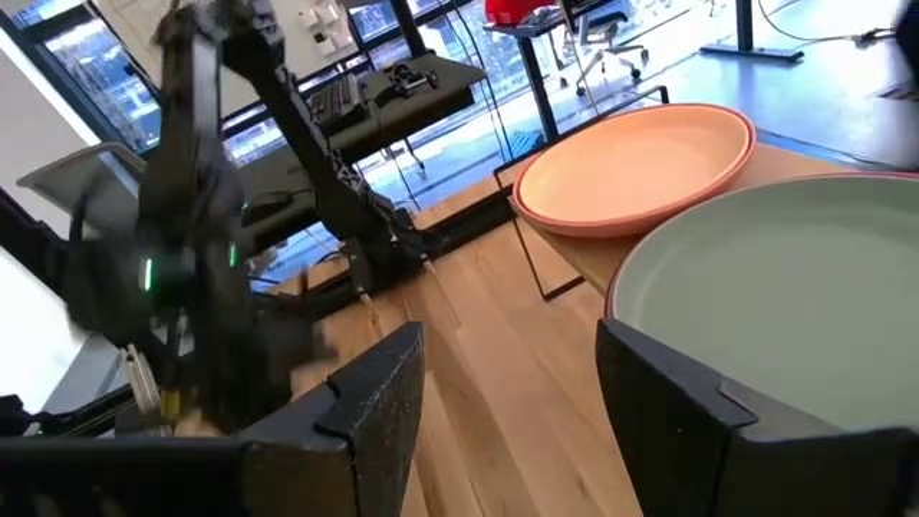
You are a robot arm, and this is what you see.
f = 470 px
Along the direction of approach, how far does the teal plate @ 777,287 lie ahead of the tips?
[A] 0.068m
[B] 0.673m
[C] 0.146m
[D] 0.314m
C
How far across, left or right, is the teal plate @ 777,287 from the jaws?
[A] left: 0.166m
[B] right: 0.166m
B
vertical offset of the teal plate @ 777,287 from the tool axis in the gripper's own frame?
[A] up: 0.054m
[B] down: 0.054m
B
